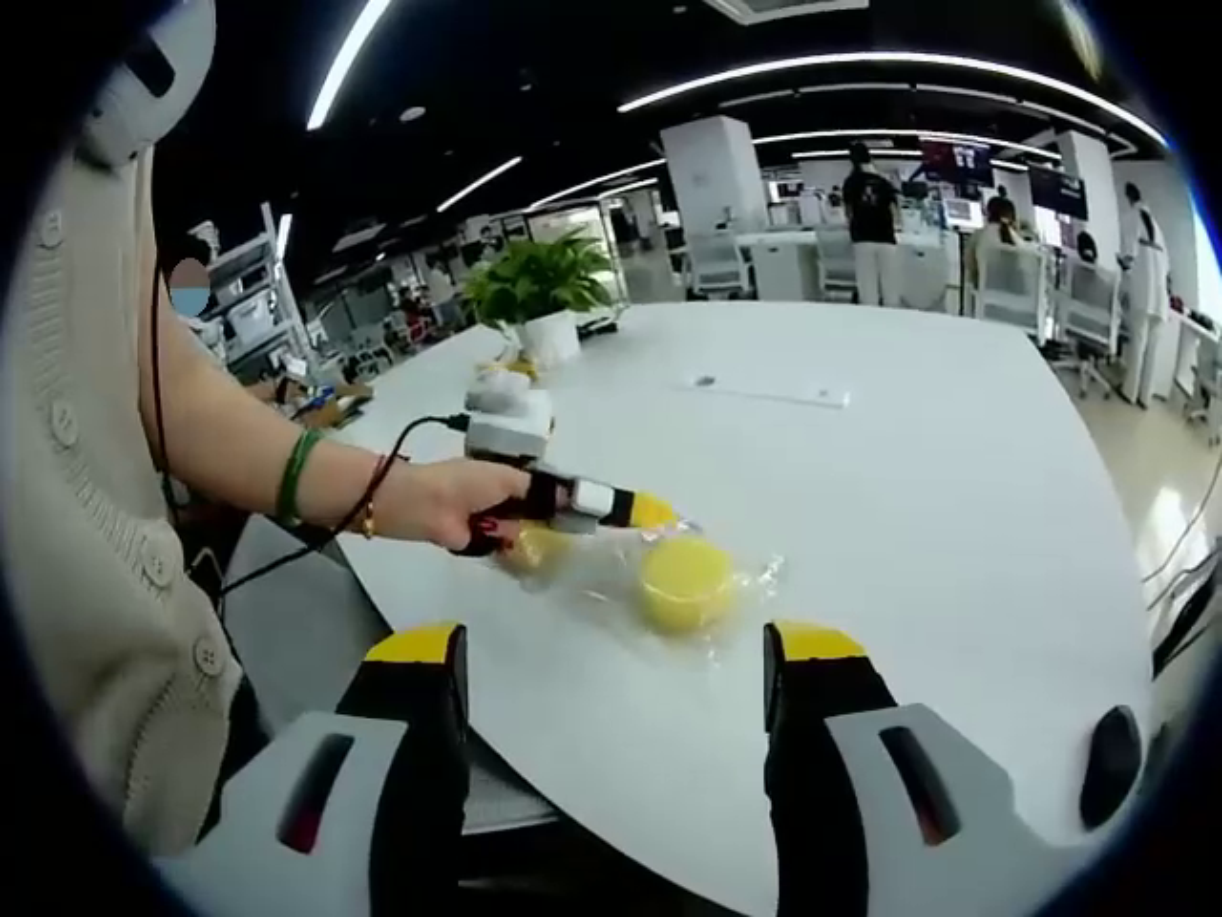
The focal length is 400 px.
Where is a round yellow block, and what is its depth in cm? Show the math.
Position in the image: (688, 579)
Endpoints: (640, 584), (736, 584)
Apparent span = 736 - 640 = 96 px
Real span ≈ 7.4 cm
Depth = focal length · real span / apparent span = 400 · 7.4 / 96 = 30.8 cm
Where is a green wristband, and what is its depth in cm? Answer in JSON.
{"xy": [293, 476], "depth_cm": 21.7}
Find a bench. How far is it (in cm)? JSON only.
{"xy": [917, 497], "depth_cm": 33.2}
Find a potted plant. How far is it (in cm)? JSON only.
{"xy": [541, 287], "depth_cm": 84.9}
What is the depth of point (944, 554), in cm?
26.5
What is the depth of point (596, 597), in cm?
35.2
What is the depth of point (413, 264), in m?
5.14
